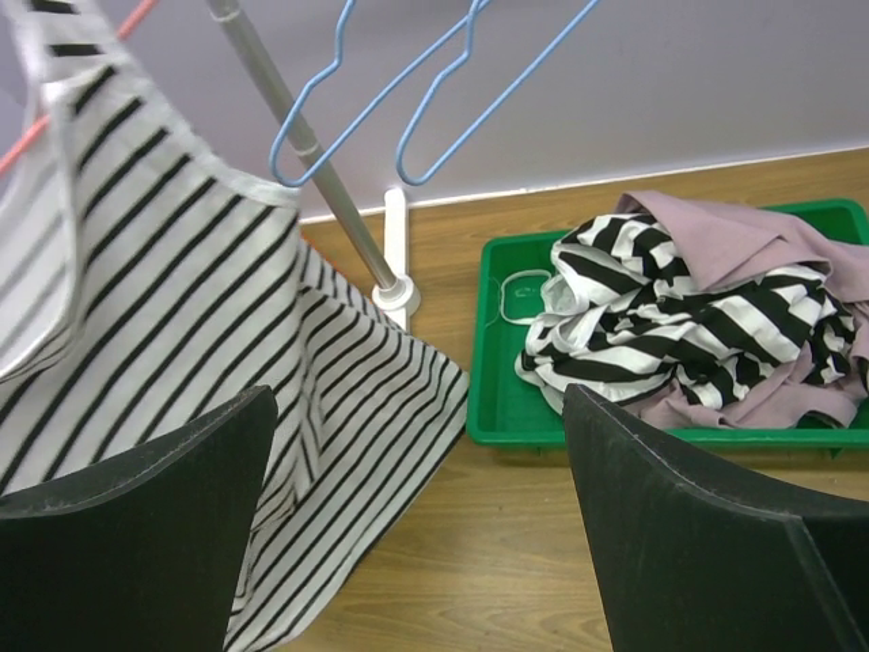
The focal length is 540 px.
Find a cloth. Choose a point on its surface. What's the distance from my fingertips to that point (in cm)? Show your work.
Where the fingertips would meet: pixel (416, 399), depth: about 14.9 cm
Cloth: pixel (737, 332), depth: about 44.1 cm
Forward = object depth - fingertip depth = 44.1 - 14.9 = 29.2 cm
Right of the fingertips: about 25.6 cm
Down from the fingertips: about -1.7 cm
Total distance = sqrt(forward^2 + right^2 + down^2) = sqrt(29.2^2 + 25.6^2 + (-1.7)^2) = 38.9 cm
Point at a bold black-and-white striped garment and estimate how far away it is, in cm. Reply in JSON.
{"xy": [164, 288], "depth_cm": 30.0}
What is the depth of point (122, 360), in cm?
29.3
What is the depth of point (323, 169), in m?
0.498
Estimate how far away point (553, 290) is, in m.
0.612
